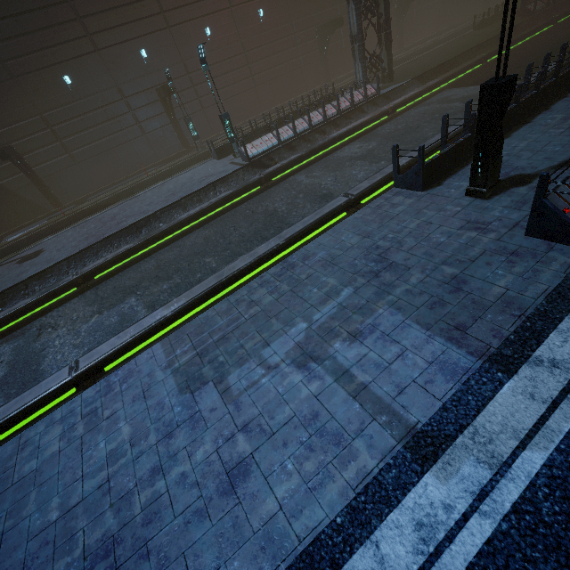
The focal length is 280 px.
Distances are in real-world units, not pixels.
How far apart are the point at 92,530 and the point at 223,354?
3126 millimetres

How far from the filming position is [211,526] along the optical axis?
3.67 metres

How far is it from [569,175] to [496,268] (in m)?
2.51

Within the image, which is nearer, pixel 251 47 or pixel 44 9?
pixel 44 9

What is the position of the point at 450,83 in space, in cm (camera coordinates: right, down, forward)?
(1146, -1399, 1977)

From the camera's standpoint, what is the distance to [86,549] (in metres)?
3.90

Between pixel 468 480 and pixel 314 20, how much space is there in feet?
128

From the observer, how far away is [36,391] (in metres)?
7.32

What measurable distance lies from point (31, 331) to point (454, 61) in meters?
31.6

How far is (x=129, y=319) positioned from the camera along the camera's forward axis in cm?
991

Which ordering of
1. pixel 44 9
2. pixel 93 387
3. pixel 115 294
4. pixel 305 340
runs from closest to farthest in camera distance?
pixel 305 340, pixel 93 387, pixel 115 294, pixel 44 9

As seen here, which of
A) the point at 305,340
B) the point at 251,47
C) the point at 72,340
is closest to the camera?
the point at 305,340

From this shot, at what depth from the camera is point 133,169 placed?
25953 mm

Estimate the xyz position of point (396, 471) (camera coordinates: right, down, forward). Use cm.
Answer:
(138, 231, 352)

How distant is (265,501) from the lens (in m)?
3.69

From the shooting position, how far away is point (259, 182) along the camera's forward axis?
15.4 metres

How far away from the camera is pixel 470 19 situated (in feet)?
121

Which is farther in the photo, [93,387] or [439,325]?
[93,387]

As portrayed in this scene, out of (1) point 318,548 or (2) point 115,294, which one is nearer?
(1) point 318,548

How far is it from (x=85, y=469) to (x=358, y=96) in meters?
22.8

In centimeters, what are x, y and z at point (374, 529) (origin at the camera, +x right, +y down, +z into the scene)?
(100, 273, 319)

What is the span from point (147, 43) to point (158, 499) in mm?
30930

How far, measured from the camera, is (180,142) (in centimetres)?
2681
